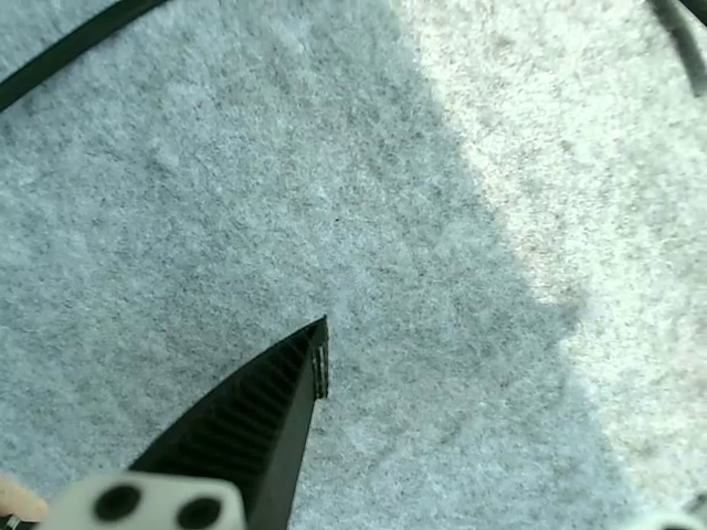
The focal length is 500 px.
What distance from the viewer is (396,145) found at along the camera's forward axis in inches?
5.39

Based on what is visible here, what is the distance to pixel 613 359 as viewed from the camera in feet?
0.547

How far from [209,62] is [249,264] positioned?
59 mm

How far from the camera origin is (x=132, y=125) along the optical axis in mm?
139

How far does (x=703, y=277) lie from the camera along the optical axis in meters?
0.151

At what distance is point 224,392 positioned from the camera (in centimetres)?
10.2

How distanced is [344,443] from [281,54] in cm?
13.9

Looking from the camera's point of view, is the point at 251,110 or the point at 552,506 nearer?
the point at 251,110

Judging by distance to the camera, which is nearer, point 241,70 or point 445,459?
point 241,70

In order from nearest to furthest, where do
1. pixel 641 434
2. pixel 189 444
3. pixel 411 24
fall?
pixel 189 444, pixel 411 24, pixel 641 434

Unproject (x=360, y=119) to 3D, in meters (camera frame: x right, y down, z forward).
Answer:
(0.002, -0.039, 0.134)

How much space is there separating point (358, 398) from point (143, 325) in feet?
0.260

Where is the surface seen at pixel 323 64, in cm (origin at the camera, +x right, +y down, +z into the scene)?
(-0.8, -5.1, 12.8)

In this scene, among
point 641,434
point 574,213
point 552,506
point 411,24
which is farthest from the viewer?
point 552,506

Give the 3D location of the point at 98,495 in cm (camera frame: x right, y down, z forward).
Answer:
(-3.6, 3.3, 7.1)

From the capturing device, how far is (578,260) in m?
0.150

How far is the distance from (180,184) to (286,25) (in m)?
0.054

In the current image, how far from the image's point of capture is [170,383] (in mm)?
183

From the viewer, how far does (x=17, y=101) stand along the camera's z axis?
137 mm

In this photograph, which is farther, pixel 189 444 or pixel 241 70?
pixel 241 70

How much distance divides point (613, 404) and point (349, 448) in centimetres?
9.7

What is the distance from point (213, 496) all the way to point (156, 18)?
0.370 feet

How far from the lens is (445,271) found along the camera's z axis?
15.4 centimetres
